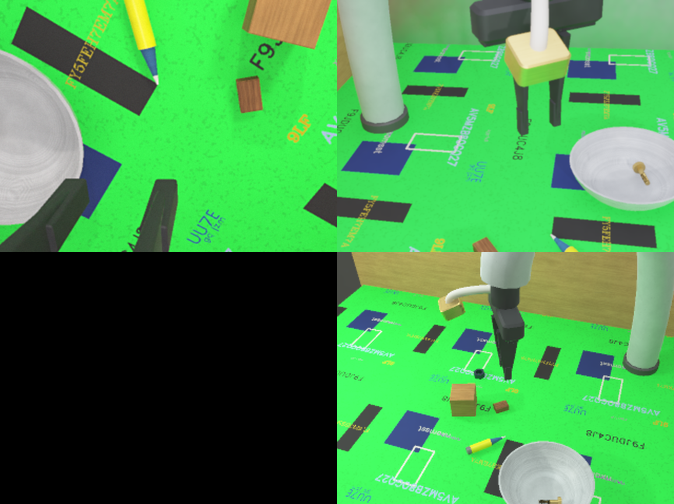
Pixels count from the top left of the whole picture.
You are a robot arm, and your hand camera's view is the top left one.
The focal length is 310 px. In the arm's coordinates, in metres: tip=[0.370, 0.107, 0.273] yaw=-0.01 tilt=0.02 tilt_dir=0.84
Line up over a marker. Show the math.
Marker: pixel (141, 26)
Spot straight below the gripper: (171, 87)
Error right in the picture ≈ -0.022 m
Error up in the picture ≈ 0.061 m
Picture right, in the arm's axes = (cos(yaw), sin(yaw)) = (cos(-0.01), sin(-0.01)) = (1.000, -0.010)
Picture up, in the arm's axes = (-sin(yaw), cos(yaw)) = (0.010, 1.000)
Move = error right × picture right + error up × picture up = -0.022 × (1.000, -0.010) + 0.061 × (0.010, 1.000) = (-0.021, 0.061) m
Goal = tip + move = (0.370, 0.107) + (-0.021, 0.061) = (0.349, 0.168) m
Distance to move = √((-0.021)² + 0.061²) = 0.065 m
Lined up before the move (within 0.02 m)? 0.065 ≥ 0.02, so no
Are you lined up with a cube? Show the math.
Cube: pixel (289, 3)
Spot straight below the gripper: (171, 87)
Error right in the picture ≈ 0.099 m
Error up in the picture ≈ 0.080 m
Picture right, in the arm's axes = (cos(yaw), sin(yaw)) = (cos(-0.01), sin(-0.01)) = (1.000, -0.010)
Picture up, in the arm's axes = (-sin(yaw), cos(yaw)) = (0.010, 1.000)
Move = error right × picture right + error up × picture up = 0.099 × (1.000, -0.010) + 0.080 × (0.010, 1.000) = (0.100, 0.079) m
Goal = tip + move = (0.370, 0.107) + (0.100, 0.079) = (0.470, 0.186) m
Distance to move = √(0.100² + 0.079²) = 0.127 m
Lined up (within 0.02 m)? 0.127 ≥ 0.02, so no
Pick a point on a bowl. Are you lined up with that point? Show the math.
Bowl: pixel (12, 126)
Spot straight below the gripper: (171, 87)
Error right in the picture ≈ -0.164 m
Error up in the picture ≈ -0.040 m
Picture right, in the arm's axes = (cos(yaw), sin(yaw)) = (cos(-0.01), sin(-0.01)) = (1.000, -0.010)
Picture up, in the arm's axes = (-sin(yaw), cos(yaw)) = (0.010, 1.000)
Move = error right × picture right + error up × picture up = -0.164 × (1.000, -0.010) + (-0.040) × (0.010, 1.000) = (-0.164, -0.038) m
Goal = tip + move = (0.370, 0.107) + (-0.164, -0.038) = (0.206, 0.069) m
Distance to move = √((-0.164)² + (-0.038)²) = 0.168 m
Lined up (within 0.02 m)? 0.168 ≥ 0.02, so no
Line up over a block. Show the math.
Block: pixel (249, 93)
Spot straight below the gripper: (171, 87)
Error right in the picture ≈ 0.076 m
Error up in the picture ≈ -0.002 m
Picture right, in the arm's axes = (cos(yaw), sin(yaw)) = (cos(-0.01), sin(-0.01)) = (1.000, -0.010)
Picture up, in the arm's axes = (-sin(yaw), cos(yaw)) = (0.010, 1.000)
Move = error right × picture right + error up × picture up = 0.076 × (1.000, -0.010) + (-0.002) × (0.010, 1.000) = (0.076, -0.003) m
Goal = tip + move = (0.370, 0.107) + (0.076, -0.003) = (0.446, 0.104) m
Distance to move = √(0.076² + (-0.003)²) = 0.076 m
Lined up before the move (within 0.02 m)? 0.076 ≥ 0.02, so no
